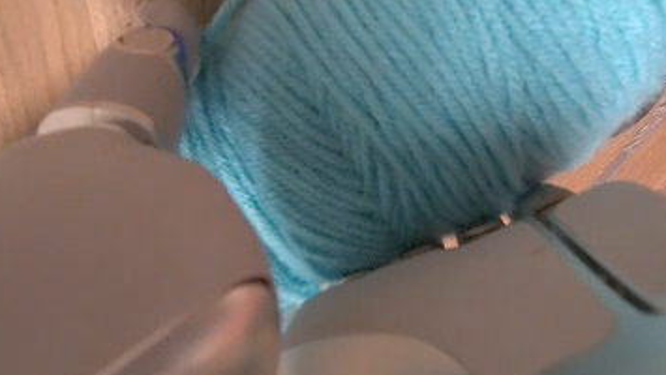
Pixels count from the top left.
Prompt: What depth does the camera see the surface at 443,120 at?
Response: 10.3 cm

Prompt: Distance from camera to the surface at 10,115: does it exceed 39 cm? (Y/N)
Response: N

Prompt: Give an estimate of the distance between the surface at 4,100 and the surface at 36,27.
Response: 3.6 cm

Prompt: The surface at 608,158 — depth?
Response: 31.8 cm

